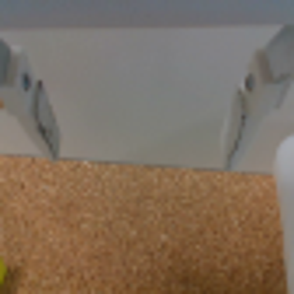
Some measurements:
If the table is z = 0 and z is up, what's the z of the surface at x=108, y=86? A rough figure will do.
approximately 60 mm
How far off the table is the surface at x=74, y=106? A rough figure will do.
approximately 39 mm
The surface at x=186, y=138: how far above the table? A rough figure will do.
approximately 23 mm
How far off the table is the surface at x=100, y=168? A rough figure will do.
approximately 0 mm
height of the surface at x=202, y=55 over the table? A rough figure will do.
approximately 98 mm
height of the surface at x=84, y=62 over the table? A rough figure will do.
approximately 80 mm
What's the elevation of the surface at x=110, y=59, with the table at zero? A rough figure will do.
approximately 86 mm
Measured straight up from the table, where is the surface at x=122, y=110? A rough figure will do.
approximately 40 mm
